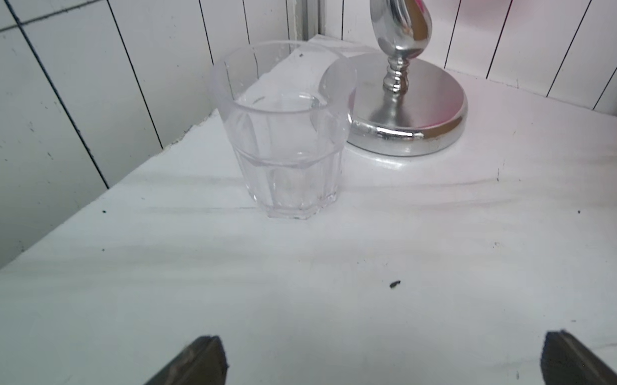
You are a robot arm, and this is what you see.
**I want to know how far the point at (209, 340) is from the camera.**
10.3 centimeters.

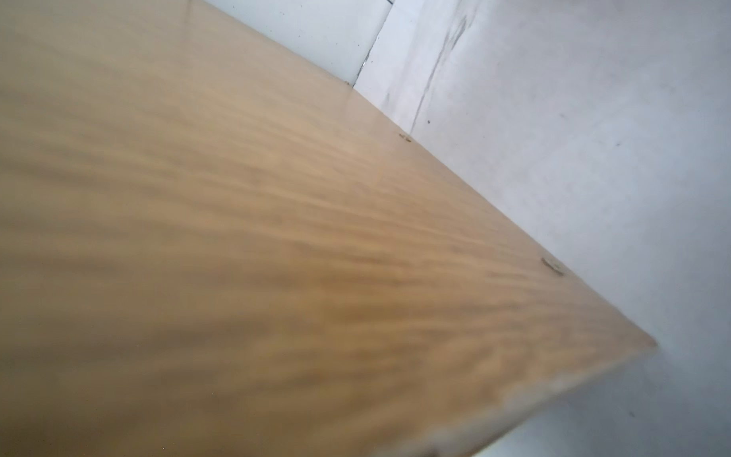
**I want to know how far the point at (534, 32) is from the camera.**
11.6 centimeters.

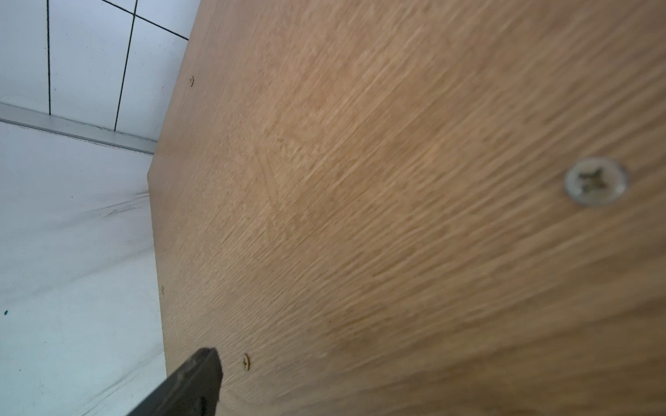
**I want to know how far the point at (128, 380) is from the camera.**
23.1 centimeters.

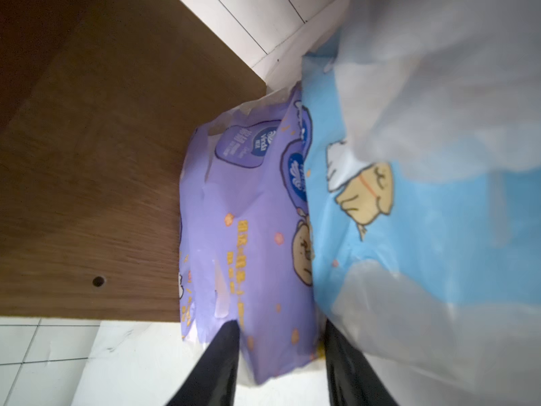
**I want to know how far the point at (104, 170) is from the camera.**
14.3 centimeters.

